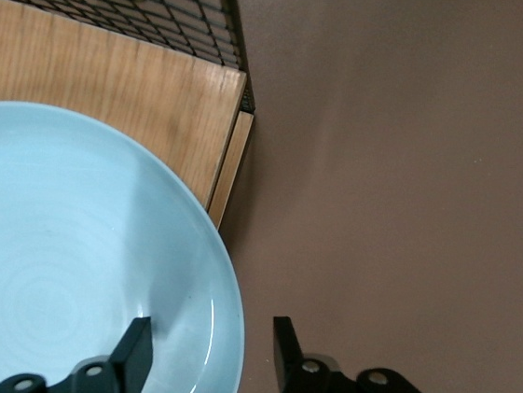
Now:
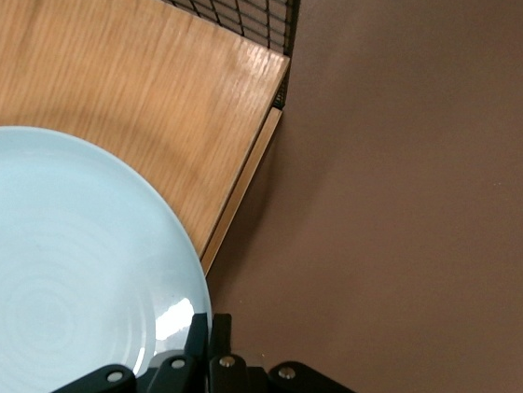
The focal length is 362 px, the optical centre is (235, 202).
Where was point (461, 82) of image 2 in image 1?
[428, 63]
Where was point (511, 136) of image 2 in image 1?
[484, 111]
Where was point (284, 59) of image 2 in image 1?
[240, 74]
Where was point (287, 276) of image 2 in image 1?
[281, 279]
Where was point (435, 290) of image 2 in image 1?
[429, 273]
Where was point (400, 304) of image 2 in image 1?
[396, 292]
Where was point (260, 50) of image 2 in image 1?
[214, 69]
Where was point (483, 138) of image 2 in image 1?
[457, 116]
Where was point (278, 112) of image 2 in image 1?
[249, 116]
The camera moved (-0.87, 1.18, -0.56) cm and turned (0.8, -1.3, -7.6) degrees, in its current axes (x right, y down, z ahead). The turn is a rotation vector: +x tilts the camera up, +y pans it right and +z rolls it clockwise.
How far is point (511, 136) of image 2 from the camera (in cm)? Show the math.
In image 1: (484, 111)
Lens distortion: small
Corrected for the turn = (484, 111) rotated by (-0.8, 1.3, 7.6) degrees = (505, 150)
Parallax in y = 150 - 136 = 14 px
Pixels from centre = 150 - 202 = -52 px
Depth = (focal length × move down - pixels from centre × move ahead) / parallax = (362 × 1.18 - (-52) × (-0.56)) / 14 = (427.16 - 29.12) / 14 = 398.04 / 14 = 28.4 cm
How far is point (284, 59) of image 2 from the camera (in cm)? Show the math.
In image 1: (240, 74)
Lens distortion: small
Corrected for the turn = (240, 74) rotated by (-0.8, 1.3, 7.6) degrees = (265, 82)
Parallax in y = 82 - 59 = 23 px
Pixels from centre = 82 - 202 = -120 px
Depth = (focal length × move down - pixels from centre × move ahead) / parallax = (362 × 1.18 - (-120) × (-0.56)) / 23 = (427.16 - 67.2) / 23 = 359.96 / 23 = 15.7 cm
